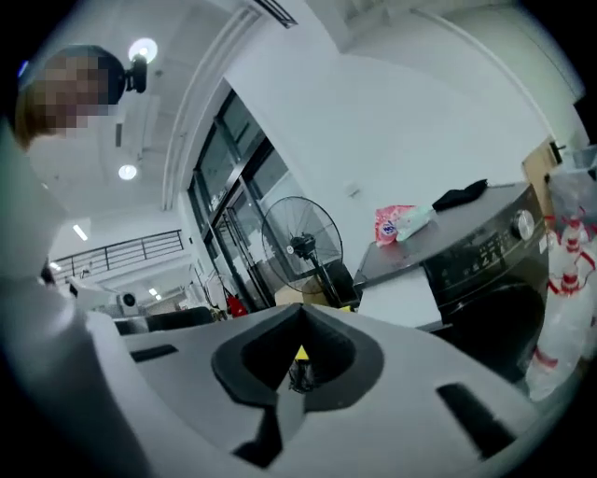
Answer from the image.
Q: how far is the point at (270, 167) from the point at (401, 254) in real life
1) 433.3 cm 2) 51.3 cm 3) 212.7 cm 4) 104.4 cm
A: 3) 212.7 cm
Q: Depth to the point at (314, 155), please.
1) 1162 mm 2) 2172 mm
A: 1) 1162 mm
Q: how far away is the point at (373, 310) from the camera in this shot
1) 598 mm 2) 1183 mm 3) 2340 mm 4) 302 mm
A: 4) 302 mm
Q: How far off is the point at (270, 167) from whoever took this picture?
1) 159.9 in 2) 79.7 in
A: 2) 79.7 in
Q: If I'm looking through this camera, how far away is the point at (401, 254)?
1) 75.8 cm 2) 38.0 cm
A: 2) 38.0 cm
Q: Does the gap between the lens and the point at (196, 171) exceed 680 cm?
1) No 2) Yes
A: 1) No
